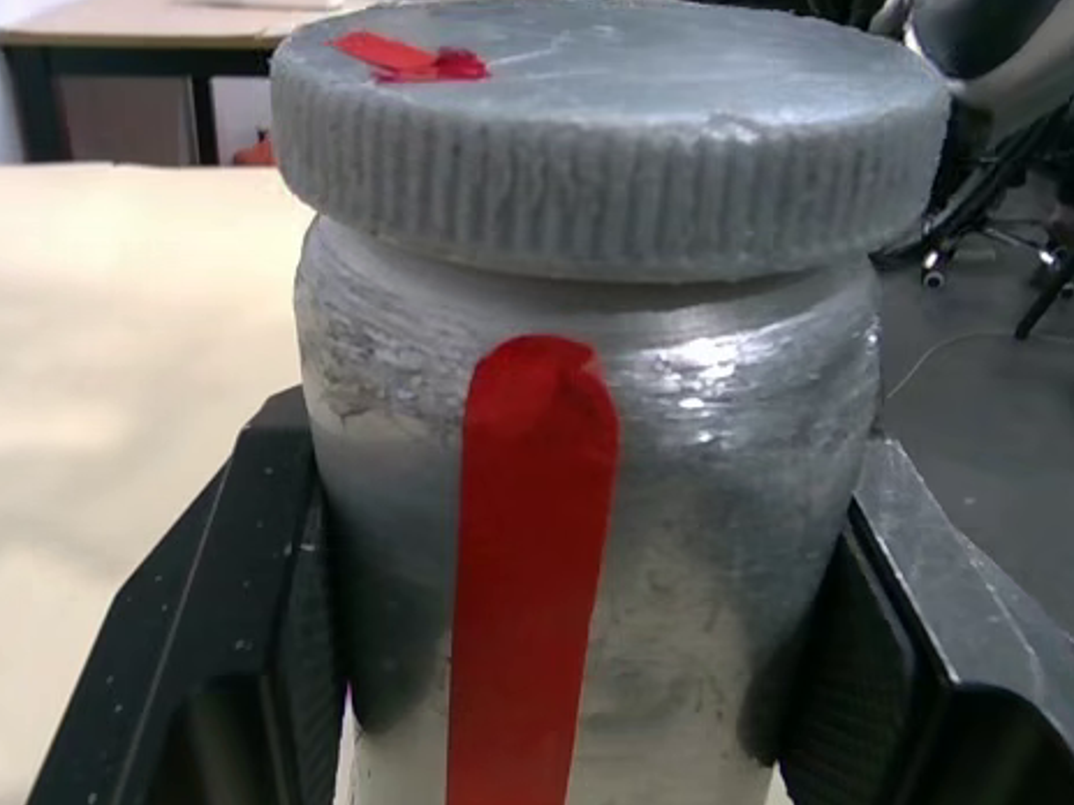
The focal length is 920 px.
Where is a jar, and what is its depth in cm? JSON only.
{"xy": [721, 170], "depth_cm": 5.4}
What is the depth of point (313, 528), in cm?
6.9
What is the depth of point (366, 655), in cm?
7.4
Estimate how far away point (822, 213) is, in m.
0.057
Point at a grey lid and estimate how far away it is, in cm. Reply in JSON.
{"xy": [644, 139], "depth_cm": 5.3}
